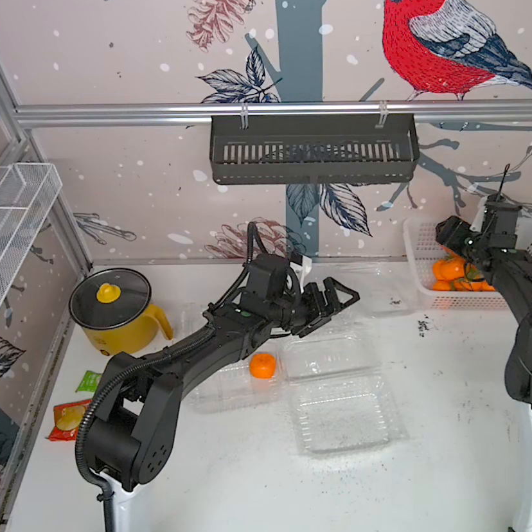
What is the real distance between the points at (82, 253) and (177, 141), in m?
0.430
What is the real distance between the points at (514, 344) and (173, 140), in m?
0.789
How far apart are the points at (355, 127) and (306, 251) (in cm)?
38.8
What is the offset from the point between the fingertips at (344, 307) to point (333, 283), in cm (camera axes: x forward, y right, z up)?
-8.1, -2.8, 4.3
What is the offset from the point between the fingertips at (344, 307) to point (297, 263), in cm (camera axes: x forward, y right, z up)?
-2.6, -9.0, 8.1
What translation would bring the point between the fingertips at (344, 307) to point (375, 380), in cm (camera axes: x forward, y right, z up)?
4.9, 7.0, -14.7
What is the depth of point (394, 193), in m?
1.138
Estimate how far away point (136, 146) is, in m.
1.033
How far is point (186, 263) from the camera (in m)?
1.264
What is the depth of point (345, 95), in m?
0.957
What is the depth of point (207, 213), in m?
1.177
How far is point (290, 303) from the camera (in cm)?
77.8
